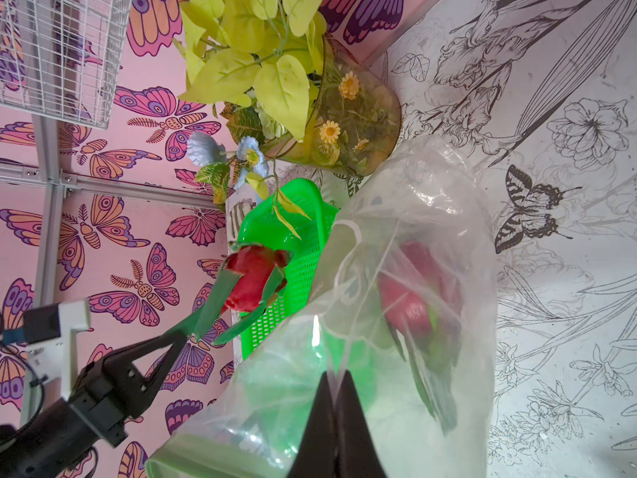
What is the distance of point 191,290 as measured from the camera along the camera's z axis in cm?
84.8

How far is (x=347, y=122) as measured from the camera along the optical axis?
0.33m

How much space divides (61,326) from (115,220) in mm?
586

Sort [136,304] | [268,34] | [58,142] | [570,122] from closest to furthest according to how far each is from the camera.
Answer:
[268,34], [570,122], [58,142], [136,304]

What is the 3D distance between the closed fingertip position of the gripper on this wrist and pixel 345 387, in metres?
0.01

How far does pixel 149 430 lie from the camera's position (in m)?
0.71

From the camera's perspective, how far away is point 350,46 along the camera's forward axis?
453 mm

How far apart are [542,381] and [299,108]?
334mm

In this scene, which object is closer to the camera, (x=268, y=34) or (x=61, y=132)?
(x=268, y=34)

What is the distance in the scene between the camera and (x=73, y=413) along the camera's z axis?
277 millimetres

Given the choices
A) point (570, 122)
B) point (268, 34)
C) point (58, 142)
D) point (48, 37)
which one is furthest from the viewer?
point (58, 142)

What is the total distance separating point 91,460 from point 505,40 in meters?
1.04

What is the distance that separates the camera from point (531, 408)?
26.3cm

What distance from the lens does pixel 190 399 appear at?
0.78 metres

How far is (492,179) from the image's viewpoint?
0.977ft

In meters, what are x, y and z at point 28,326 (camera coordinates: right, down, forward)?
(-0.274, 0.077, 0.274)

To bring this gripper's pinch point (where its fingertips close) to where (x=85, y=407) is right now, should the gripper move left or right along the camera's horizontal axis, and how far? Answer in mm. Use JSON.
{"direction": "left", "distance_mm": 224}

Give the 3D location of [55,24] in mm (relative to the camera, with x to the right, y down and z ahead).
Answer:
(-330, -253, 356)

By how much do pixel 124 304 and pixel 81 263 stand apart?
134 millimetres

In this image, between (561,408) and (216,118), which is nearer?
(561,408)

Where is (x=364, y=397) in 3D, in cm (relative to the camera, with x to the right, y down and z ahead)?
(1.8, 5.6, 10.1)

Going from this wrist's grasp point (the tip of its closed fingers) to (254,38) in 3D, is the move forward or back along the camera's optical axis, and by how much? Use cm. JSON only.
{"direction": "forward", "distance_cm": 12.9}

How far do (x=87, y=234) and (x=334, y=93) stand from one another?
74.9cm

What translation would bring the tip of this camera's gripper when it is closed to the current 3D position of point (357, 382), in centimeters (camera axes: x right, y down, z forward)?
(0.8, 0.0, 0.2)

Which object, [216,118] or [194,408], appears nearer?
[216,118]

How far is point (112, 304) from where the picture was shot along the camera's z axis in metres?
0.72

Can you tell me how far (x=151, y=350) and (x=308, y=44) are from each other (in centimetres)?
34.9
